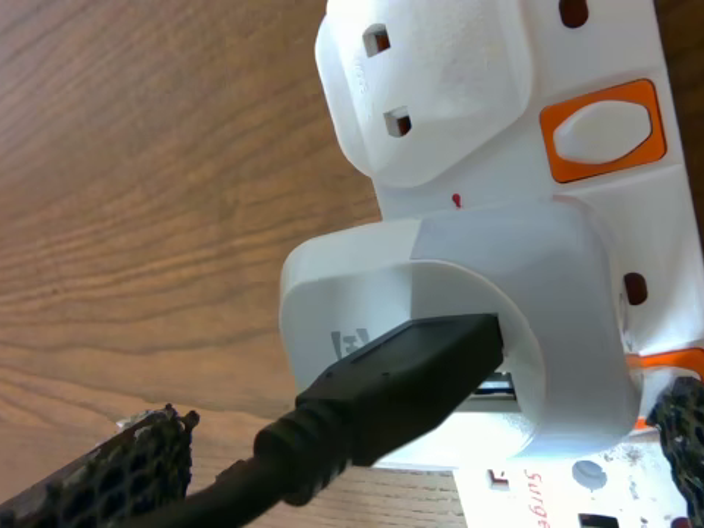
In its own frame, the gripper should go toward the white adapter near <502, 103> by 1.9 centimetres to the right and 6.0 centimetres up.
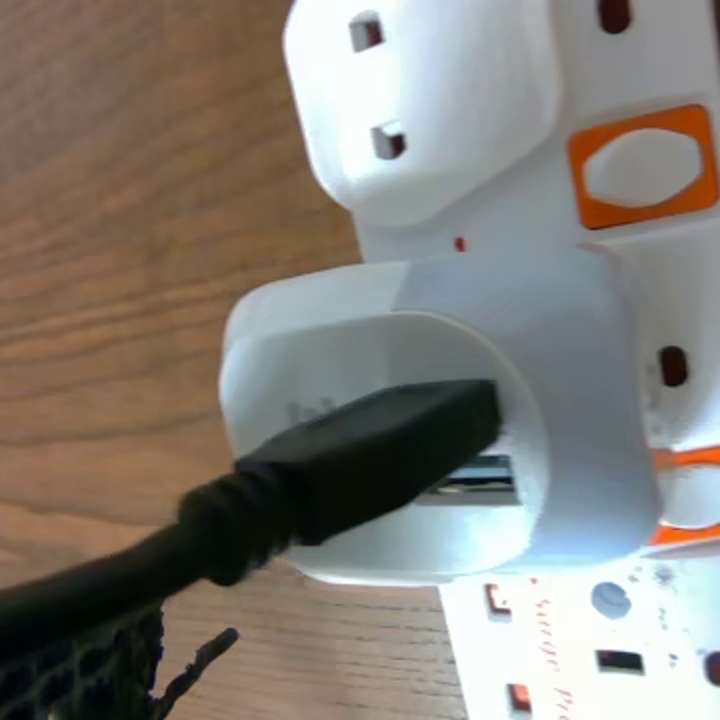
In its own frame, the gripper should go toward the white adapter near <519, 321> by 0.8 centimetres to the right and 4.2 centimetres up.
